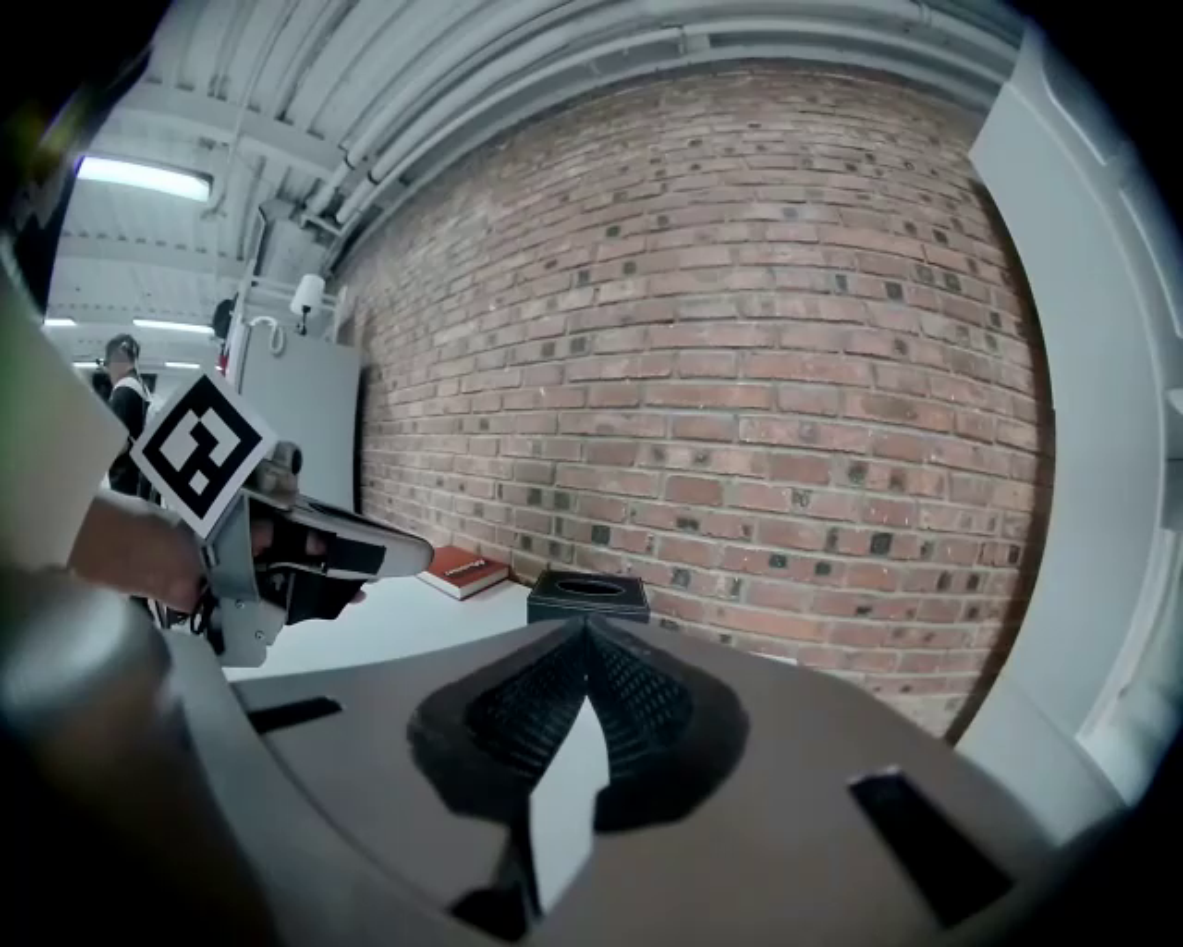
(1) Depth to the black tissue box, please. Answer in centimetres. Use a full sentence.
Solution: The black tissue box has a depth from the camera of 45.0 cm.
